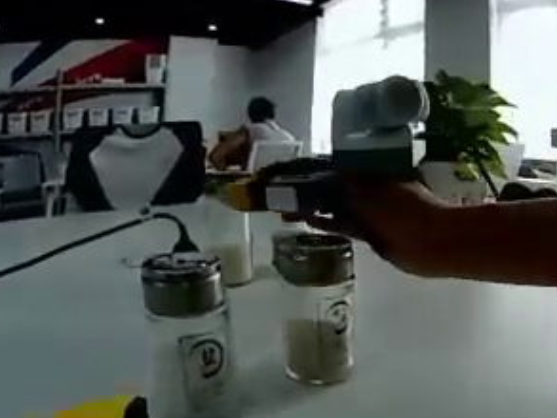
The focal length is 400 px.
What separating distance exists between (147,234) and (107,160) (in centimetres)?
58.6

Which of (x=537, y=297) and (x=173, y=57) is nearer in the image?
(x=537, y=297)

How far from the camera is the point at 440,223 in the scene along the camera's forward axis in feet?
0.888

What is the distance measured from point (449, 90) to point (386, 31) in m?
2.855

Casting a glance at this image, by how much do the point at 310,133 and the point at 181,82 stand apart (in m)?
1.938

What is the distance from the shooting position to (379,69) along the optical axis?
11.354ft

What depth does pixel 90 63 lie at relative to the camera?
455.7 cm

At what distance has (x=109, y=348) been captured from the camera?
281mm

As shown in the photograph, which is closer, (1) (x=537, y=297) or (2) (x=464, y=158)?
(1) (x=537, y=297)

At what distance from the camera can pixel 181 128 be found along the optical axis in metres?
1.243

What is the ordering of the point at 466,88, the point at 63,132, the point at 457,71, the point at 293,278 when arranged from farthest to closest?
the point at 63,132 > the point at 457,71 > the point at 466,88 > the point at 293,278

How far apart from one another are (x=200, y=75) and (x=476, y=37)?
12.109ft

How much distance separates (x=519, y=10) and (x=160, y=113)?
4.178m

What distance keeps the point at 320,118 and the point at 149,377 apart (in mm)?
4255

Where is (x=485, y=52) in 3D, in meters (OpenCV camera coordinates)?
(1.380, -1.124, 2.358)

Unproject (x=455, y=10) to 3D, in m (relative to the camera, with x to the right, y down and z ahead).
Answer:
(1.255, -1.542, 2.555)

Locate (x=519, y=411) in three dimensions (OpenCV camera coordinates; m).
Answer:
(0.130, 0.116, 0.174)

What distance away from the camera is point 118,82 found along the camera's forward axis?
4559 mm

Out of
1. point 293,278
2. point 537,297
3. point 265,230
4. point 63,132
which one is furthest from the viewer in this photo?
point 63,132

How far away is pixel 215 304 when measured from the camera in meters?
0.193

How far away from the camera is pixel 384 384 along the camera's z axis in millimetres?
225

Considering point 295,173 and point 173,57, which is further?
point 173,57

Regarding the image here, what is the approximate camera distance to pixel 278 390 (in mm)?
228
